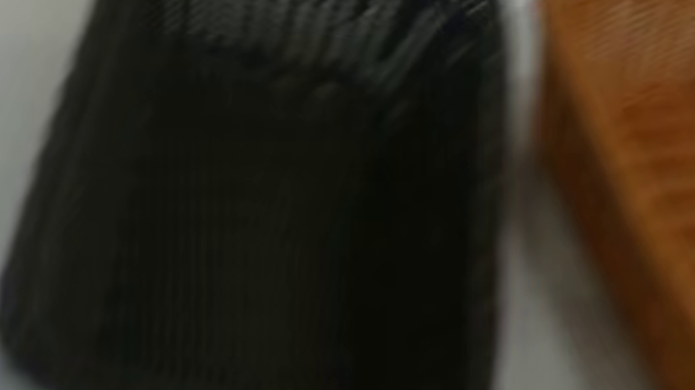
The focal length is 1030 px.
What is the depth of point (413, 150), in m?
0.558
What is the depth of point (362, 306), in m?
0.538
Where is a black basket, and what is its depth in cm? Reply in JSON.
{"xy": [248, 286], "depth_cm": 53.4}
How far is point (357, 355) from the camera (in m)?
0.522
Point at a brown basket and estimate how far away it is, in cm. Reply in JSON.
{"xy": [662, 115], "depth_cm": 65.4}
